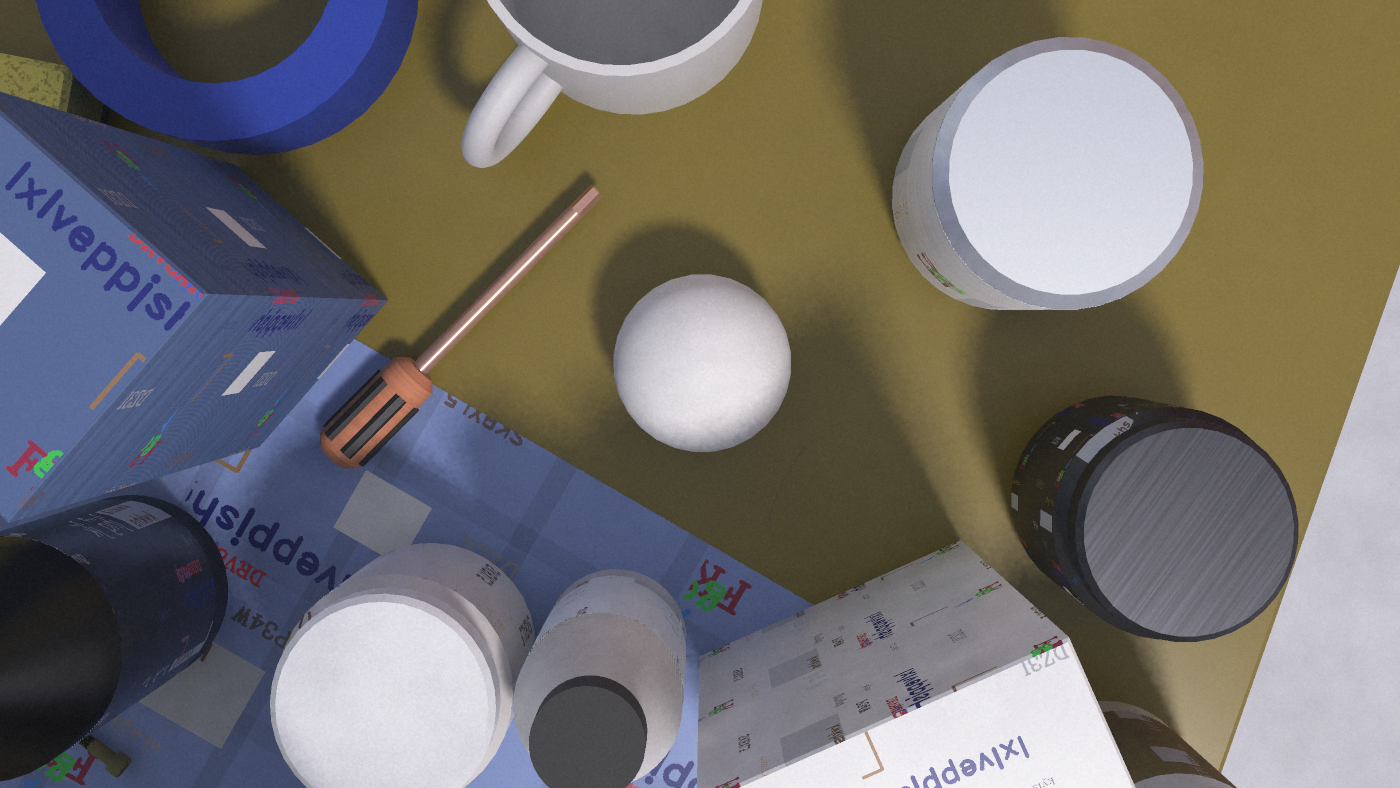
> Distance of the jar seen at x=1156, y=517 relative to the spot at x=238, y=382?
25.7 cm
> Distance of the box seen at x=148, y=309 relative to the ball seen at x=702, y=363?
19.4 cm
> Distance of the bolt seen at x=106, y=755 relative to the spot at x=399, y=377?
16.3 cm
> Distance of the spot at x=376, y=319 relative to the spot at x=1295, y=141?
31.3 cm
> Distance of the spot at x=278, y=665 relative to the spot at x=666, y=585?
14.3 cm
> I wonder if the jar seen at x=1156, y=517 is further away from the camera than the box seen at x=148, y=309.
yes
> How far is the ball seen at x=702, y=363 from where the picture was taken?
52.2 cm
